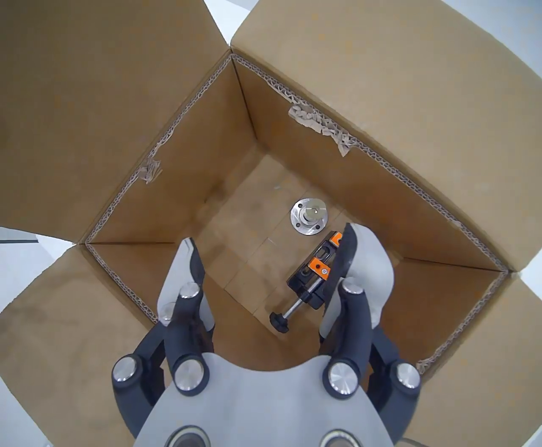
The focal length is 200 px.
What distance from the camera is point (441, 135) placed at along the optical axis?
15.0cm

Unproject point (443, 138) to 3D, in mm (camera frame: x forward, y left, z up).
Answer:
(149, -134, 66)

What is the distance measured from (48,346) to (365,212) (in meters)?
0.347

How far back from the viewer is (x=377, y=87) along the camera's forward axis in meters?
0.157

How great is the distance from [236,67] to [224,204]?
0.189 metres

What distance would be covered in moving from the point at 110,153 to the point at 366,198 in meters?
0.255

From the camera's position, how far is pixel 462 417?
0.147 metres

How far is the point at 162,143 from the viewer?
0.190 metres

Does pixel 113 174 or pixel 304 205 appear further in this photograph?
pixel 304 205

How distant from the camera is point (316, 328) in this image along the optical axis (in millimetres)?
304

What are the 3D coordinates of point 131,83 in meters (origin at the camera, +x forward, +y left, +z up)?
(0.143, 0.099, 0.103)

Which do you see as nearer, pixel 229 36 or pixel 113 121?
pixel 113 121

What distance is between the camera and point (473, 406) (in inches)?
5.72

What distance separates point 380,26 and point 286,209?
230mm

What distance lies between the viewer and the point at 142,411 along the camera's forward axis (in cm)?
6.3

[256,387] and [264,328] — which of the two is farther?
[264,328]

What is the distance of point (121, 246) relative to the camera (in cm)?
22.8
